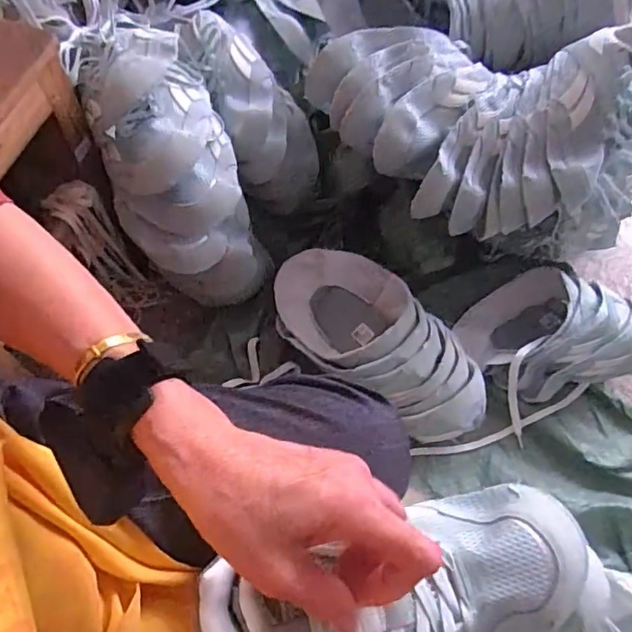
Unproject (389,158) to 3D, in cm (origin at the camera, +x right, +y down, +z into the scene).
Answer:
(9.1, -19.4, 64.0)

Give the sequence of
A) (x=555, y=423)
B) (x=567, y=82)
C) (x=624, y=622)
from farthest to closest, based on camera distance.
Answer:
1. (x=555, y=423)
2. (x=567, y=82)
3. (x=624, y=622)

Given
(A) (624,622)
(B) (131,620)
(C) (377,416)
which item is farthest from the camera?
(A) (624,622)

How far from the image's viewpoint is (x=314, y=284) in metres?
0.81

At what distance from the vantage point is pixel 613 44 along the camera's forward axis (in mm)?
619

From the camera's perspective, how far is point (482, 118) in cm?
64.1

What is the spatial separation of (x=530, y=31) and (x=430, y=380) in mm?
488

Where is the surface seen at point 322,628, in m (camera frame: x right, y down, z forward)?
(0.004, 0.178, 0.290)

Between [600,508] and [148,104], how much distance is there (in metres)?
0.81

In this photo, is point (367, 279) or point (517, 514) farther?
point (367, 279)

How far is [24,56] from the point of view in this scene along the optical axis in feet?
1.83

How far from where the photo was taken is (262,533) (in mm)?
236

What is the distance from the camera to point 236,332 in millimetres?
829

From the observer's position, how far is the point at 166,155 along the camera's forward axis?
58.5 centimetres

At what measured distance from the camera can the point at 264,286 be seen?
832 mm

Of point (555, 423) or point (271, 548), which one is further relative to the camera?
point (555, 423)

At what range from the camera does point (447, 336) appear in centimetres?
76.0

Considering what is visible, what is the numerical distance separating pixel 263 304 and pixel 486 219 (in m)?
0.36

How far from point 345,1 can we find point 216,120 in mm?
325

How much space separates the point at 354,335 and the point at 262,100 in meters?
0.36

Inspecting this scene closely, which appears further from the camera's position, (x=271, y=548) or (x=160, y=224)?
(x=160, y=224)

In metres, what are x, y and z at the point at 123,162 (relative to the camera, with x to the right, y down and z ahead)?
(-0.239, -0.191, 0.647)

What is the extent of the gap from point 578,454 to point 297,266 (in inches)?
20.17
